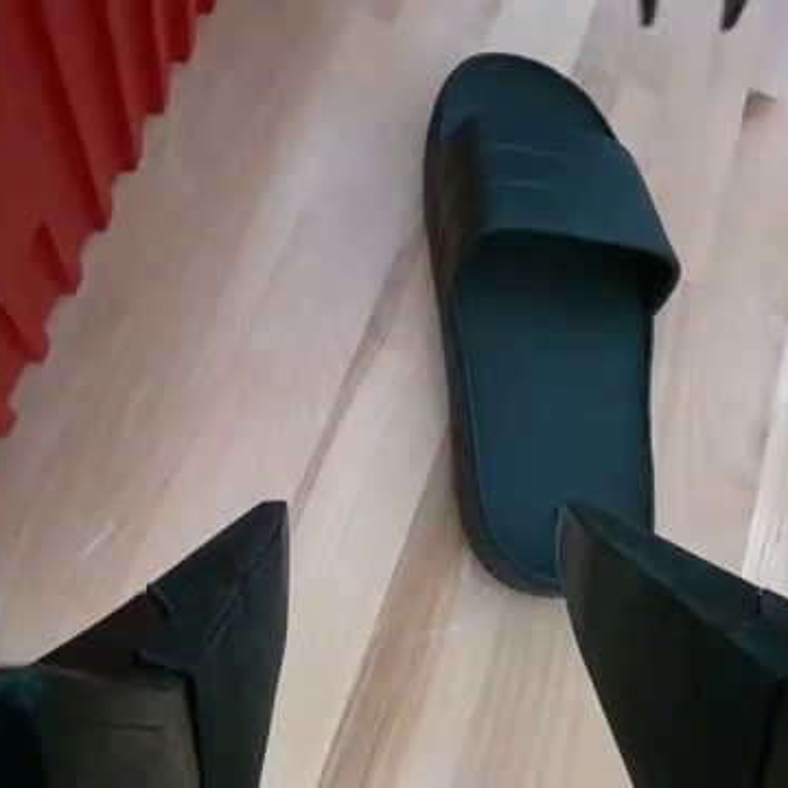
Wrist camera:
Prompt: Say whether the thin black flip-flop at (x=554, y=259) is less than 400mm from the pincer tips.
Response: yes

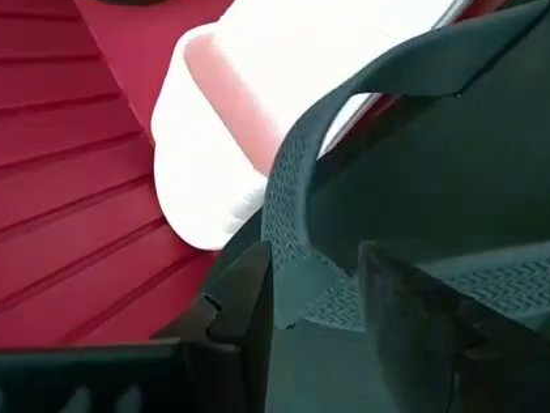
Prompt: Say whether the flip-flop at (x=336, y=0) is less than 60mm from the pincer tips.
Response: no

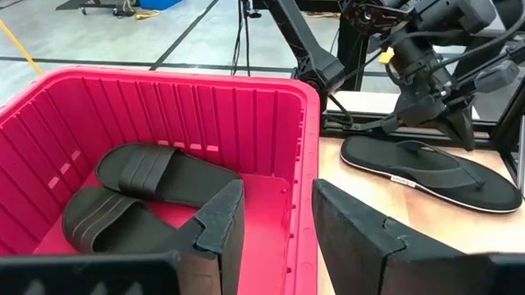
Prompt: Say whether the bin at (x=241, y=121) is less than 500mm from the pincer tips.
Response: yes

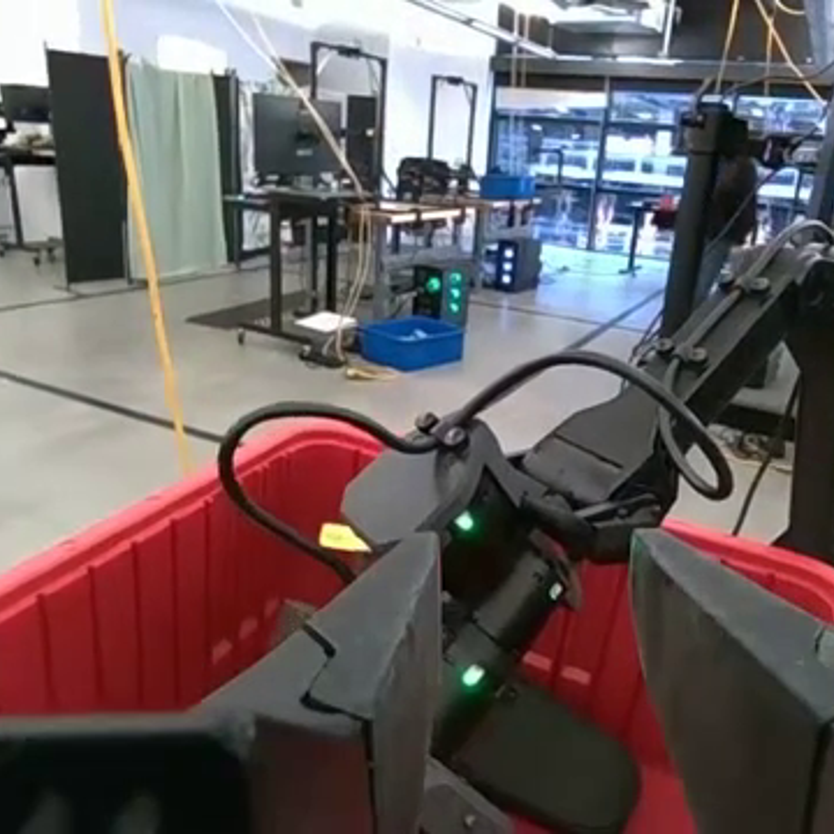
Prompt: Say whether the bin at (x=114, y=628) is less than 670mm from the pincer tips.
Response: yes

